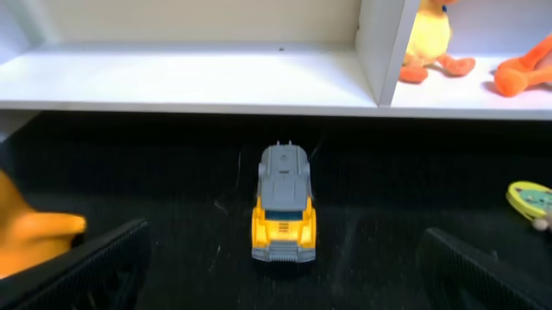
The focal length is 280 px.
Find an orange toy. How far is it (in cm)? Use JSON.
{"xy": [37, 232], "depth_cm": 21.5}
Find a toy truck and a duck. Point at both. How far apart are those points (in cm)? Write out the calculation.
Toy truck: at (285, 213), depth ≈ 23.8 cm
Duck: at (432, 31), depth ≈ 32.5 cm
Difference across the image ≈ 26.4 cm
Depth difference = 32.5 - 23.8 = 8.7 cm
Straight-line distance = √(difference across the image² + depth difference²) = √(26.4² + 8.7²) = 27.8 cm
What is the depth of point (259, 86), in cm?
33.5
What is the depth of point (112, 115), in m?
0.464
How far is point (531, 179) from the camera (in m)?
0.333
